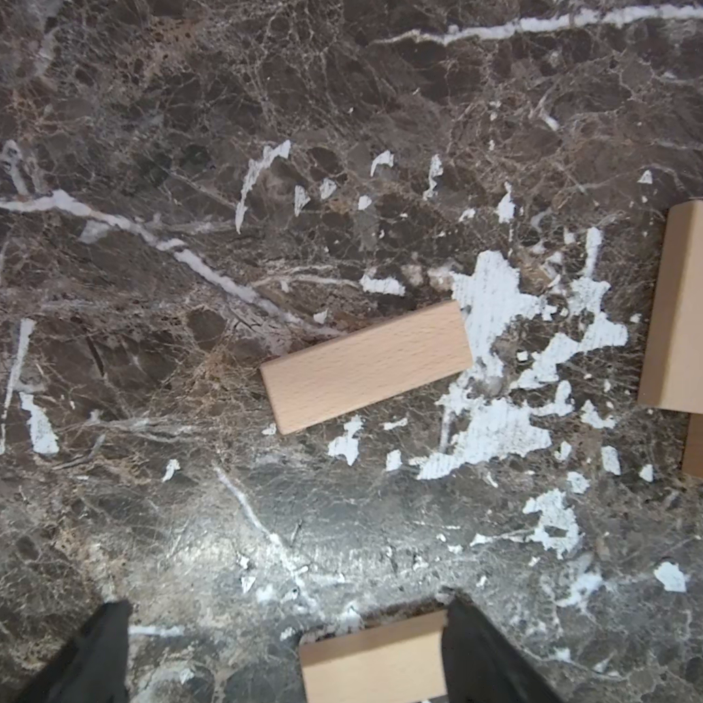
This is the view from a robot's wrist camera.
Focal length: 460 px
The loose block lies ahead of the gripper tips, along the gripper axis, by 6.4 centimetres.
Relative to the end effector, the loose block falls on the right.
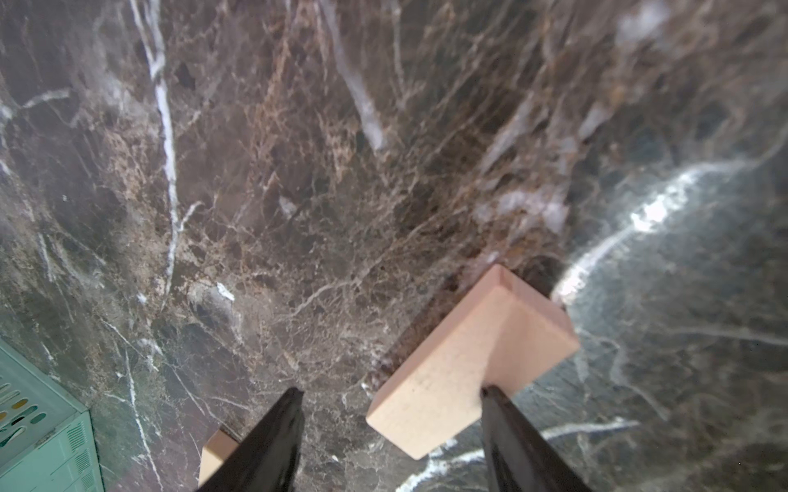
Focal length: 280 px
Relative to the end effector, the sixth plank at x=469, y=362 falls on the right.
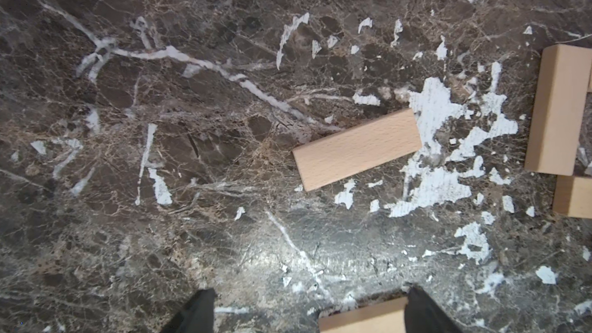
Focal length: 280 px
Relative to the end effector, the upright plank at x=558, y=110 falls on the right.
